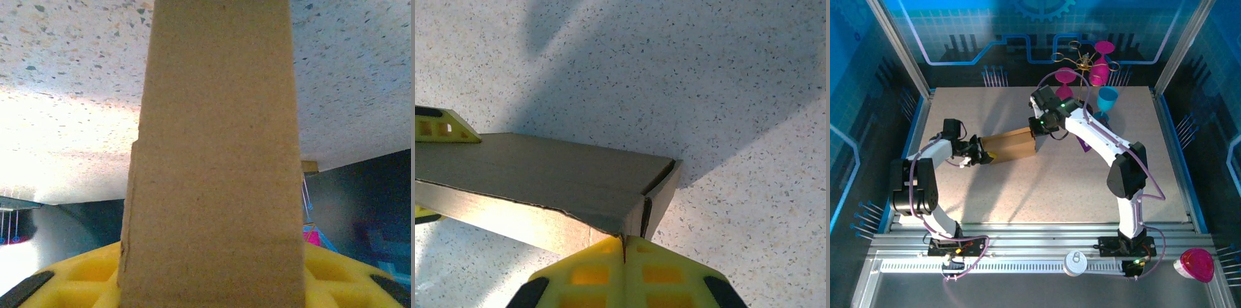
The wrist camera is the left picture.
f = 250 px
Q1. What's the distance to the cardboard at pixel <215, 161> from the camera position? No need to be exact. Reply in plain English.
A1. The depth of the cardboard at pixel <215, 161> is 58mm.

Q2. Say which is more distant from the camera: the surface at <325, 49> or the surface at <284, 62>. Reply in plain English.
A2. For the surface at <325, 49> versus the surface at <284, 62>, the deeper object is the surface at <325, 49>.

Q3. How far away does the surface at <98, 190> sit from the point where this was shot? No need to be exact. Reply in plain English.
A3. The surface at <98, 190> appears at a camera distance of 536mm.

